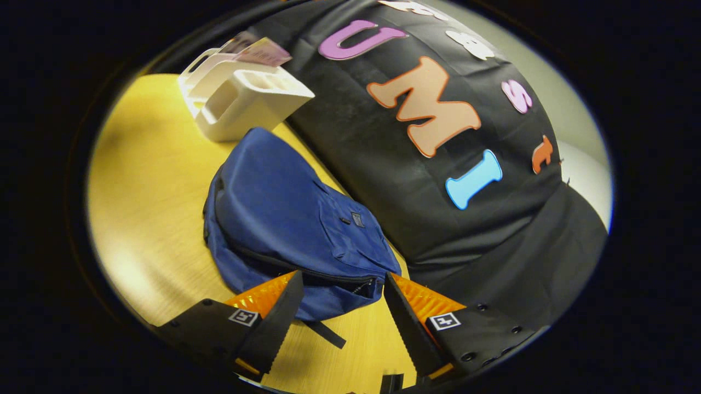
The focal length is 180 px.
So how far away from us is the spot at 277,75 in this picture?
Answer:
Around 293 mm
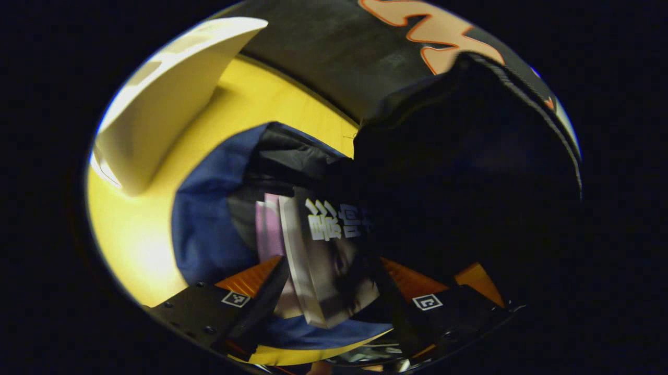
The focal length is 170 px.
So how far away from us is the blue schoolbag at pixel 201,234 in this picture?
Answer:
Around 119 mm
